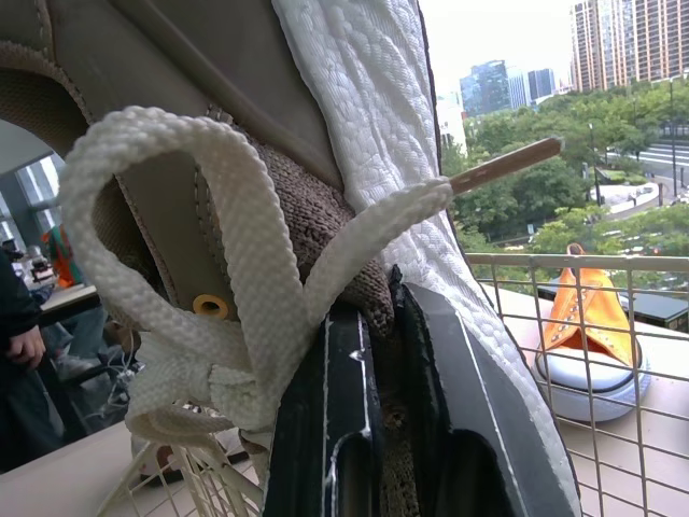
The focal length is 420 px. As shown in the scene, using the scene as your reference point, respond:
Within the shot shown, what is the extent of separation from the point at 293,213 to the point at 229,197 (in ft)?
0.045

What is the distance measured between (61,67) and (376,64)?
80 millimetres

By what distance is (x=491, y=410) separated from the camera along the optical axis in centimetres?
6.1

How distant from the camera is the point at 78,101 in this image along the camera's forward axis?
0.268 ft

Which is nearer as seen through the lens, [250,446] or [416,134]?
[250,446]

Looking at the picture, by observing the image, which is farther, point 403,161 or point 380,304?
point 403,161

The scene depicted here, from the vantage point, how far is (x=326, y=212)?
92 mm

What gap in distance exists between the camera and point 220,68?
95 mm

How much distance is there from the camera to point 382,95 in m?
0.125

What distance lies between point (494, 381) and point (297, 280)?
1.49 inches

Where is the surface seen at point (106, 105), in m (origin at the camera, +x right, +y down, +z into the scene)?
(-0.047, -0.031, 0.081)

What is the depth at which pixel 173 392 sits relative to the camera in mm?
91

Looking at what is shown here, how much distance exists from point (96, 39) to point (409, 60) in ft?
0.289

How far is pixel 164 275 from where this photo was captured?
0.088 metres

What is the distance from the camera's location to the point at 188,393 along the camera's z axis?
89mm

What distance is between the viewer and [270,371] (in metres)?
0.081

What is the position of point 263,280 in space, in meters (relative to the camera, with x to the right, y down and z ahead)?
(-0.015, 0.003, 0.077)

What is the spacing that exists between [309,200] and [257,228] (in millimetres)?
18

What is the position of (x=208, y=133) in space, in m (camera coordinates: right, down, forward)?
(-0.024, -0.023, 0.074)

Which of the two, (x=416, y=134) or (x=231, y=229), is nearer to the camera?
(x=231, y=229)
